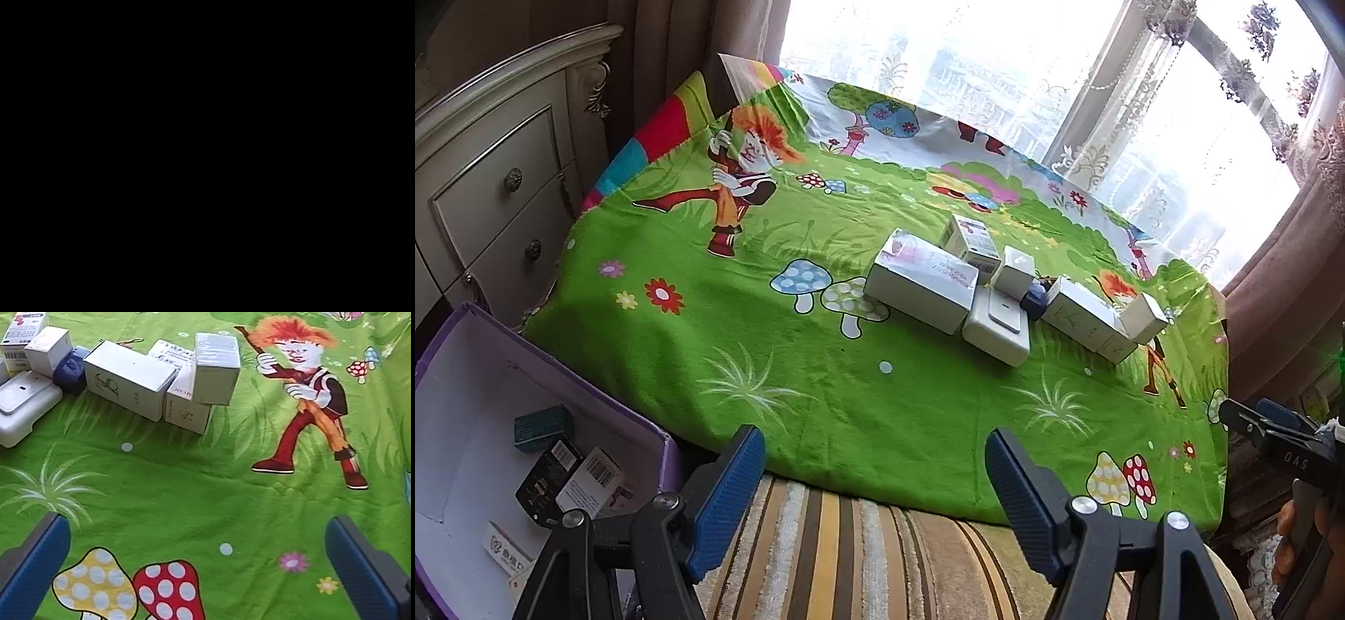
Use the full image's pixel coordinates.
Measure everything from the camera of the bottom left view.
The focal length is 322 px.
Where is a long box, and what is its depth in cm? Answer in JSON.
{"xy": [132, 382], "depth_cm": 27.2}
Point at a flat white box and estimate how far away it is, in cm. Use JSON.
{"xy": [19, 406], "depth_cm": 26.4}
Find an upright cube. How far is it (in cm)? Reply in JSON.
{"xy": [218, 366], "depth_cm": 23.3}
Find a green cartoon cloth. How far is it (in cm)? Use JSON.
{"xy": [141, 479], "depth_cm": 26.3}
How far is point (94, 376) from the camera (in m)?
0.289
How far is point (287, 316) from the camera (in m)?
0.437
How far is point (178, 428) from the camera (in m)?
0.298
